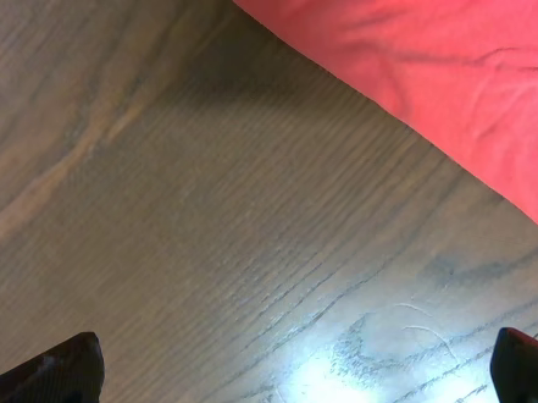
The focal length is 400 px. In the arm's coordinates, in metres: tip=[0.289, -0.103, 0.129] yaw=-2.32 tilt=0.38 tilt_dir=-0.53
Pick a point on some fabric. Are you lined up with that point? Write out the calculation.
Fabric: at (537, 84)
Where the gripper would land: (315, 264)
Offset right in the picture: about 0.119 m
Offset up in the picture: about 0.100 m
Picture right, in the arm's axes = (cos(yaw), sin(yaw)) = (cos(-2.32), sin(-2.32)) = (-0.681, -0.732)
Picture up, in the arm's axes = (-sin(yaw), cos(yaw)) = (0.732, -0.681)
Move = offset right * picture right + offset up * picture up = 0.119 * (-0.681, -0.732) + 0.100 * (0.732, -0.681) = (-0.008, -0.155) m
New position = tip + move = (0.289, -0.103) + (-0.008, -0.155) = (0.281, -0.258) m
Length of the move = sqrt((-0.008)^2 + (-0.155)^2) = 0.155 m
Lined up (within 0.02 m)? 0.155 >= 0.02, so no
